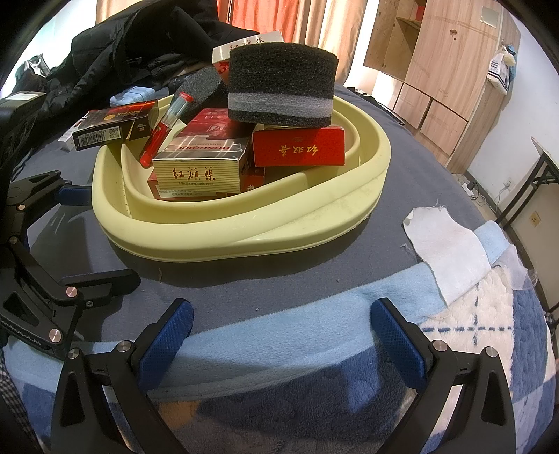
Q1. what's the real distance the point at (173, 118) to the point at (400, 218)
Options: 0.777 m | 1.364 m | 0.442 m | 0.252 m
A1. 0.252 m

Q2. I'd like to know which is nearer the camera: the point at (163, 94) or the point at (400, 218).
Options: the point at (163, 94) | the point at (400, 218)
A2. the point at (400, 218)

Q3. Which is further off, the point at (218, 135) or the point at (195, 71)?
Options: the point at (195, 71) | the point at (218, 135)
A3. the point at (195, 71)

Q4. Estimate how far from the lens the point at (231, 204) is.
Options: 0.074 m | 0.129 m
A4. 0.129 m

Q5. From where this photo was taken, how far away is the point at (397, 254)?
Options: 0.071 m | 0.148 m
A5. 0.148 m

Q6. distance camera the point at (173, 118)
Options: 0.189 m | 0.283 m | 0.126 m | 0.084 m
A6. 0.189 m

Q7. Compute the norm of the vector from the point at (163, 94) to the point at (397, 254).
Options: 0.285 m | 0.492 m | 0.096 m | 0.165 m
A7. 0.492 m

